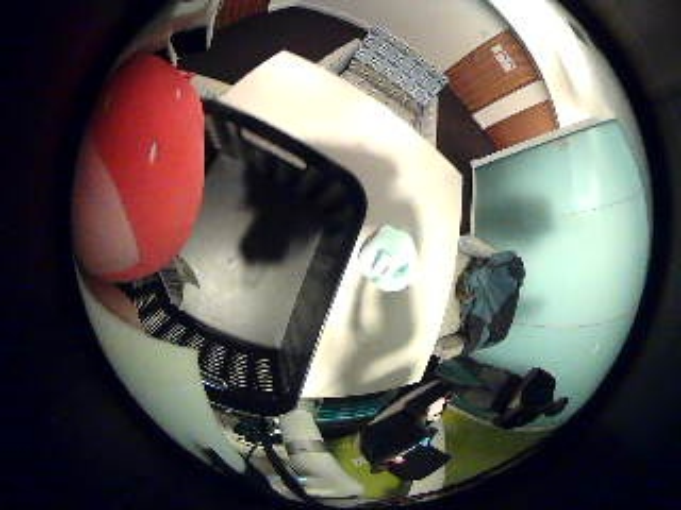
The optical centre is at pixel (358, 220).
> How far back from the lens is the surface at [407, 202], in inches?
16.7 inches.
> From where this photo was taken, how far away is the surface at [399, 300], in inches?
14.4 inches.
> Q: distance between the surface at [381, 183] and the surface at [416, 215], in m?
0.134 metres.
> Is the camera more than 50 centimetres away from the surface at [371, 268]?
No.
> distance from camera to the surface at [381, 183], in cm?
39.2 centimetres.
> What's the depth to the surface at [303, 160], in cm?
19.5 centimetres.
